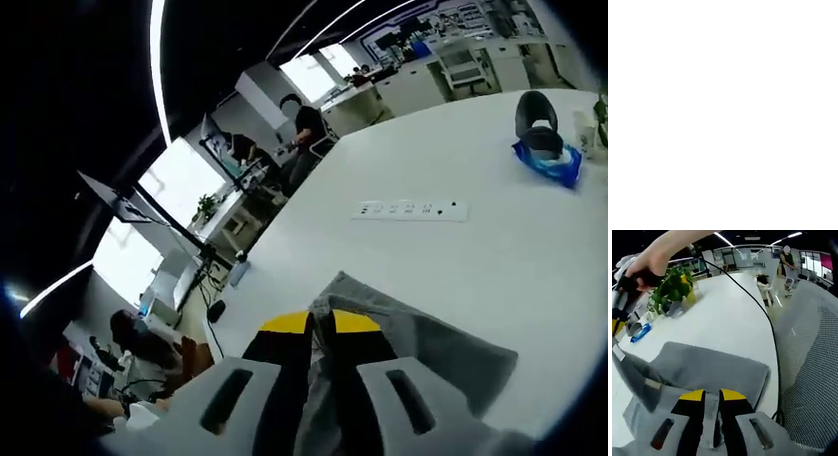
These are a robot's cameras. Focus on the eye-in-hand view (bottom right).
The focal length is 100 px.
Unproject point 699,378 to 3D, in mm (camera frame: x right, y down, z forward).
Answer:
(-62, 88, 225)

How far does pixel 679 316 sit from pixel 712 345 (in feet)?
1.113

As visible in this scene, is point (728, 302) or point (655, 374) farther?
point (728, 302)

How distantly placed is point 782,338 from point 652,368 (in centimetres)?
40.7

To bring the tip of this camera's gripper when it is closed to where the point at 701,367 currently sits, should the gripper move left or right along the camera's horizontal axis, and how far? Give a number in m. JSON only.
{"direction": "left", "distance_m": 0.046}

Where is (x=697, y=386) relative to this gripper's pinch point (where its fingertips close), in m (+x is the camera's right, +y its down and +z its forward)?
(-0.049, 0.048, 0.088)

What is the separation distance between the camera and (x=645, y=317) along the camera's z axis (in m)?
0.533

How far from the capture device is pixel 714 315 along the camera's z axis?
423 millimetres

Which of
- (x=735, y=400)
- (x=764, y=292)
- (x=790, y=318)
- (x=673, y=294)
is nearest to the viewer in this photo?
(x=735, y=400)

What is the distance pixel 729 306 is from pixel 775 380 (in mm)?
389

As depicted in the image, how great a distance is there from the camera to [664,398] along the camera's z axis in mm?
181

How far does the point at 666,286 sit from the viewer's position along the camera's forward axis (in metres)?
0.441

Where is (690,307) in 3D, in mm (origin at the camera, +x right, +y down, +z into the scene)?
(-214, -227, 569)

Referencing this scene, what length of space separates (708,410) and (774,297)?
1.153m

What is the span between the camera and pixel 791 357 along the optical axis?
0.649 feet

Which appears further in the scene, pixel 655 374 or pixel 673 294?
pixel 673 294

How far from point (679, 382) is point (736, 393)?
0.616 feet

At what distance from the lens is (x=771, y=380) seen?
0.632 ft

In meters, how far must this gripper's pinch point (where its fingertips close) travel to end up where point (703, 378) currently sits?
0.114

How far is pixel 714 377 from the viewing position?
0.728 feet

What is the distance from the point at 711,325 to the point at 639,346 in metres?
0.414

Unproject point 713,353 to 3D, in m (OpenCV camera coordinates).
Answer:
(-0.033, 0.029, 0.275)

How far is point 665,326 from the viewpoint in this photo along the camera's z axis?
1.512 ft

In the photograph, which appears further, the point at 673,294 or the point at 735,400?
the point at 673,294

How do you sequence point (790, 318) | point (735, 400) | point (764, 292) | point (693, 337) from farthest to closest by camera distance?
point (764, 292), point (693, 337), point (790, 318), point (735, 400)

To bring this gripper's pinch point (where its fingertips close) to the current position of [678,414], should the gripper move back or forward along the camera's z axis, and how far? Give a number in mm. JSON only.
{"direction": "back", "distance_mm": 70}

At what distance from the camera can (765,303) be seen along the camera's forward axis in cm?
99.9
